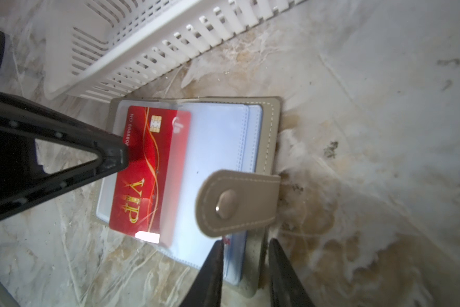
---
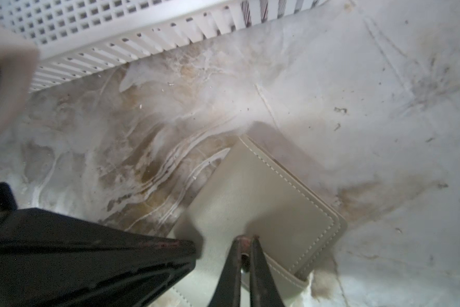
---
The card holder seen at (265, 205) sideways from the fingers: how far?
right: 10 mm

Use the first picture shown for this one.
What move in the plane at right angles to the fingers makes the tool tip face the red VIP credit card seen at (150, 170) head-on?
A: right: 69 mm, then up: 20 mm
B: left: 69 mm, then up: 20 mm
B

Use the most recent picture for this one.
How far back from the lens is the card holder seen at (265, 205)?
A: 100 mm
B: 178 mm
A

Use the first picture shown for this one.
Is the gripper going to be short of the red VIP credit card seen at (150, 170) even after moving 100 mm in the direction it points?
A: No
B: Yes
A

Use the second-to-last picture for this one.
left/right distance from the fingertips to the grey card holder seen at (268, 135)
right: 12 mm

